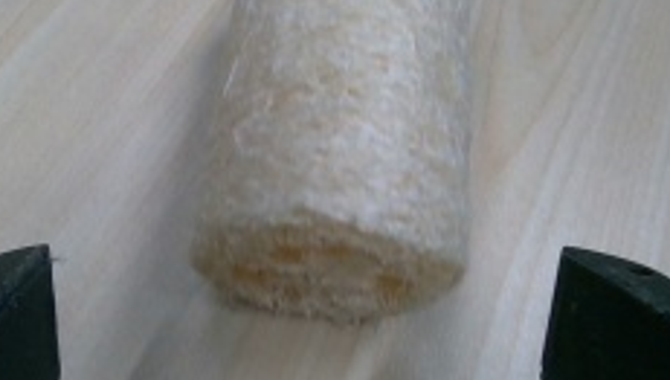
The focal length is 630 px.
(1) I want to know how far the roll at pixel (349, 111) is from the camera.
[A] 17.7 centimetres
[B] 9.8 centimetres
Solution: B
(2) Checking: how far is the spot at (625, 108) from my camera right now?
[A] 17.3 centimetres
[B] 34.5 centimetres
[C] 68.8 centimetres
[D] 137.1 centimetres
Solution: A
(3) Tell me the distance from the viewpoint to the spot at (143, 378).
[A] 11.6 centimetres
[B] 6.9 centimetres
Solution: A
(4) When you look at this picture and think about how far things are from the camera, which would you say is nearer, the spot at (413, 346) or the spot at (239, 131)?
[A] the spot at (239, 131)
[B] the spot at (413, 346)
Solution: A
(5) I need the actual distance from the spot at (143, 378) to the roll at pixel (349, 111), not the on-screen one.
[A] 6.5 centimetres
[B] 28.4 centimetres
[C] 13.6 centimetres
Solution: A
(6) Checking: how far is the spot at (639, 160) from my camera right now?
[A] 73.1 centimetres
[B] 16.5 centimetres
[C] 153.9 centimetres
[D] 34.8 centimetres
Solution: B
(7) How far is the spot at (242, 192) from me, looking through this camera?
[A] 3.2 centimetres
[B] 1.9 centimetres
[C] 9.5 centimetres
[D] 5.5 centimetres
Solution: C
